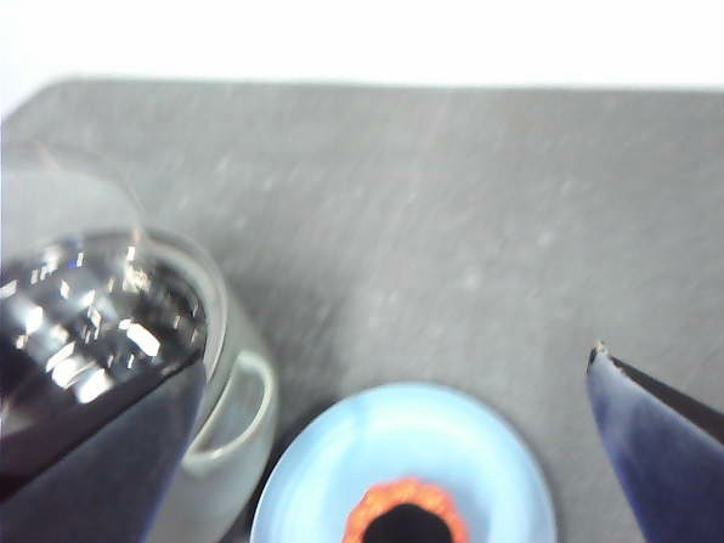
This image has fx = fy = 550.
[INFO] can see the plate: yes
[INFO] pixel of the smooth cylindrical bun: not in the image
